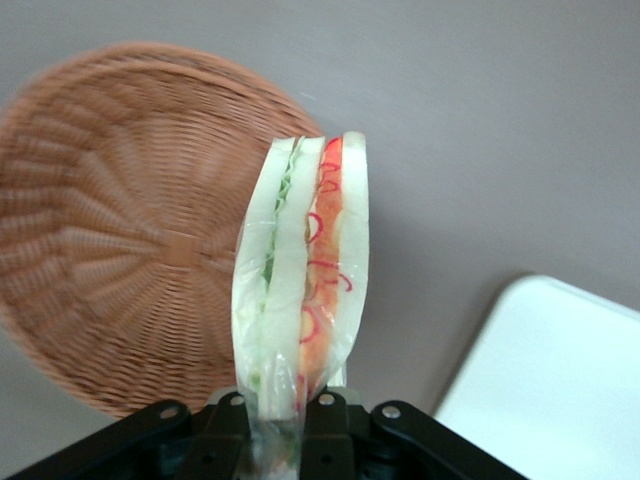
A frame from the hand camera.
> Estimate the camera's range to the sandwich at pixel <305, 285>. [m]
0.136
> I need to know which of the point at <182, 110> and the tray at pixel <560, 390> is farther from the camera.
tray at pixel <560, 390>
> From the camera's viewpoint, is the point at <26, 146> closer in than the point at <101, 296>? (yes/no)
yes
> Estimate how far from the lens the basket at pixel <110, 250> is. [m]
0.326
